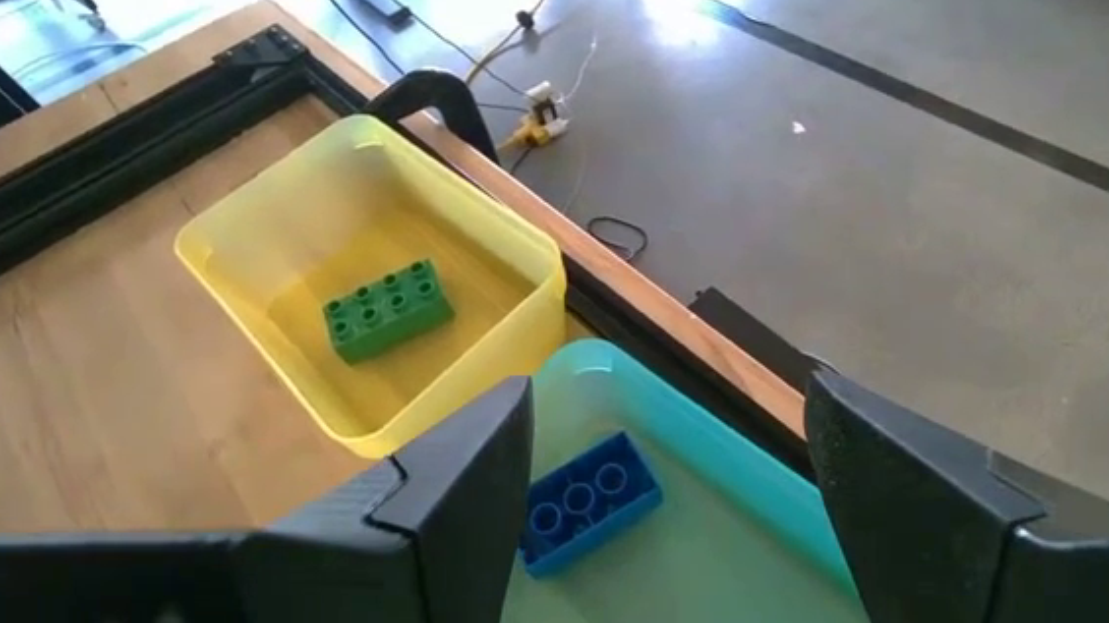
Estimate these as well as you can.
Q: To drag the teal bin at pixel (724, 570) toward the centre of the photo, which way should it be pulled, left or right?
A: left
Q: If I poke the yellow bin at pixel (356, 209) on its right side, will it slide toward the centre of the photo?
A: no
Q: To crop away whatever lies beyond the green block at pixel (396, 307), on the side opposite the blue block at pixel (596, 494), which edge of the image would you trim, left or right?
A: left
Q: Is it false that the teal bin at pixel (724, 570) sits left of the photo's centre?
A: yes
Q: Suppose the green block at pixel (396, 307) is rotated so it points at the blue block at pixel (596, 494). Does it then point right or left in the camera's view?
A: right
